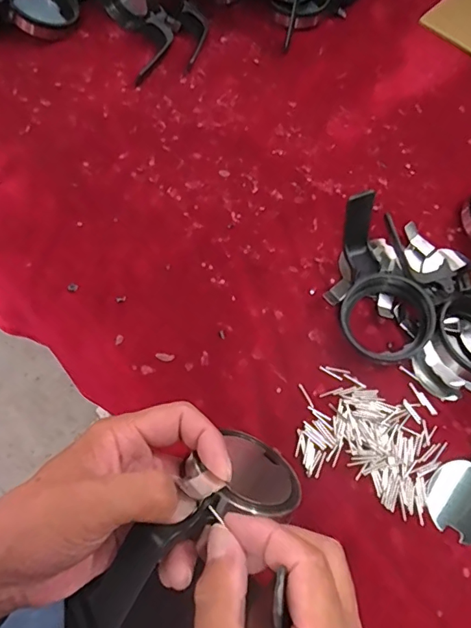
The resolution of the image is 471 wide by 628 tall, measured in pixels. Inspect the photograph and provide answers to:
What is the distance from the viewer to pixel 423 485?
0.35 metres

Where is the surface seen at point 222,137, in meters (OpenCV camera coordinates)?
(-0.013, -0.176, 0.476)

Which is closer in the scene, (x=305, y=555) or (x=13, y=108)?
(x=305, y=555)

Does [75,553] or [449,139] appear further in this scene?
[449,139]

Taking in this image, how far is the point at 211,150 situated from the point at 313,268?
159 mm

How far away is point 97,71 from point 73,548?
46.0 cm

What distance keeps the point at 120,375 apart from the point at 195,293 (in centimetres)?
8.9

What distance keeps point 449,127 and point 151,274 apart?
36.7cm

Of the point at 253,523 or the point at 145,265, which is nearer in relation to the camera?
the point at 253,523

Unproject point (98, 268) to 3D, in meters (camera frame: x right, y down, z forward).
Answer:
(-0.114, -0.037, 0.396)

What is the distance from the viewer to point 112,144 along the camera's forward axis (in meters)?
0.45

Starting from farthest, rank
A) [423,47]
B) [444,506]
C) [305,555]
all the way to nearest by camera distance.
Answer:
[423,47]
[444,506]
[305,555]

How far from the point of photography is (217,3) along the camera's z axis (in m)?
0.56

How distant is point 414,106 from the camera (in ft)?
1.73

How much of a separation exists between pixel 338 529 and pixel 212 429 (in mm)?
132

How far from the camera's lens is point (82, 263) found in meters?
0.40

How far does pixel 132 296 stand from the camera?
1.277ft

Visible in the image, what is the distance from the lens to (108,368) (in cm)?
37.0

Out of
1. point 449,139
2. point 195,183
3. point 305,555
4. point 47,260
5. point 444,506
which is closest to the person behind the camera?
point 305,555

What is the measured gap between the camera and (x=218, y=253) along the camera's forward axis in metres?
0.42

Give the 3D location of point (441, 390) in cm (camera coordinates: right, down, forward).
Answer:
(16.7, 6.2, 38.5)

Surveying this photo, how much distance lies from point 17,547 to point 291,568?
0.416ft

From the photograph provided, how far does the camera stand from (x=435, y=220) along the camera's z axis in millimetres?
459
